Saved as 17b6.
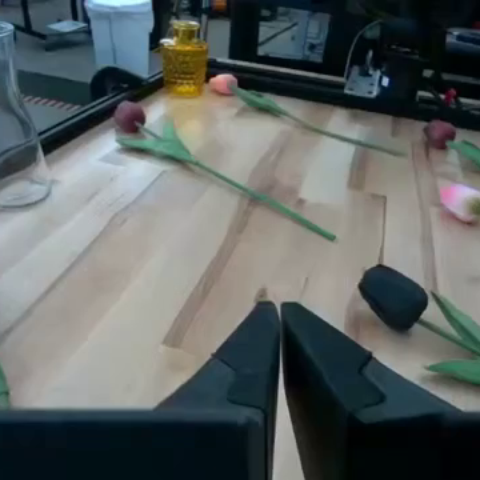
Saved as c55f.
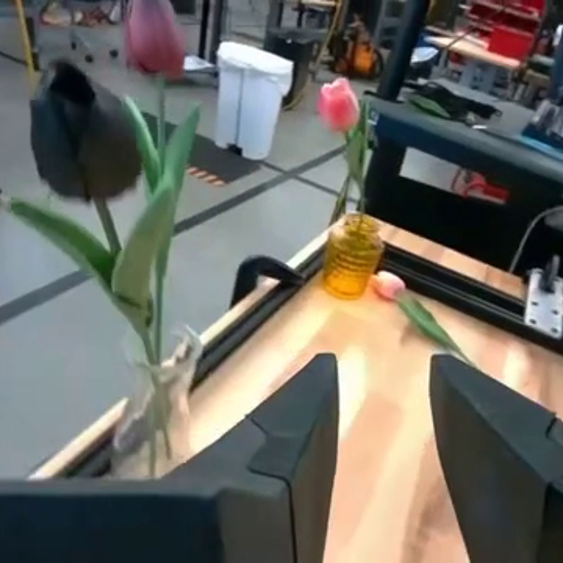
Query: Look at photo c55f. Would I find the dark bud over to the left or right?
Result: Left
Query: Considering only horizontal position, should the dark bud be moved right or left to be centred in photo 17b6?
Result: Left
